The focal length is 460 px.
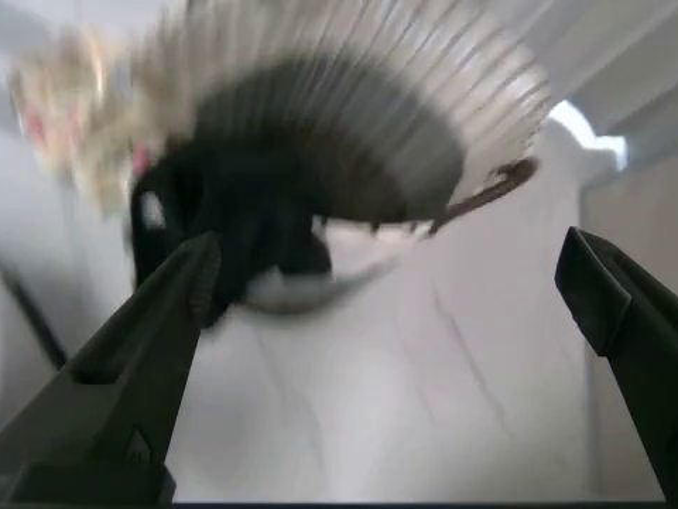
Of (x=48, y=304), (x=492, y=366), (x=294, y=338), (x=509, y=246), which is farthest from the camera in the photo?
(x=509, y=246)

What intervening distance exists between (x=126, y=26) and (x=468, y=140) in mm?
706

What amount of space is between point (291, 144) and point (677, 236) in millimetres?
848

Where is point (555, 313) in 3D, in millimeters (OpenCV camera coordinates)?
(526, 142, 1085)

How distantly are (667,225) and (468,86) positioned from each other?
0.669m

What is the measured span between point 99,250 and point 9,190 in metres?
0.163

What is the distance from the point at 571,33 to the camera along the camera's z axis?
3.645 ft

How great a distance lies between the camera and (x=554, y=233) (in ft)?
3.871

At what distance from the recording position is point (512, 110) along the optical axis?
2.042ft

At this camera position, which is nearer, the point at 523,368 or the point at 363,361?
the point at 363,361

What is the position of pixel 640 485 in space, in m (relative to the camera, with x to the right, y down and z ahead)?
(0.598, 0.458, 0.873)

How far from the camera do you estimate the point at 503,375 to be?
961 mm

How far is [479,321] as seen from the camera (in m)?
0.991

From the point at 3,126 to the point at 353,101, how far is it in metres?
0.574

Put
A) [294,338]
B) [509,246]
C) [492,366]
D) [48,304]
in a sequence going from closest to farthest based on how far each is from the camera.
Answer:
[48,304], [294,338], [492,366], [509,246]

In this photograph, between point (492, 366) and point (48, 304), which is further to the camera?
point (492, 366)

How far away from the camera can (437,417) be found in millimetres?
876

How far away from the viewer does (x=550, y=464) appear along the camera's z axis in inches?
36.62

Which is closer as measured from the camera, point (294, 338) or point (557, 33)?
point (294, 338)

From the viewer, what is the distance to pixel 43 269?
2.349 feet

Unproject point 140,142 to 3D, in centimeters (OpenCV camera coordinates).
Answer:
(-15.0, -8.5, 35.0)

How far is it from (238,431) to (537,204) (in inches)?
36.42

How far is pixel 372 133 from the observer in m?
0.784
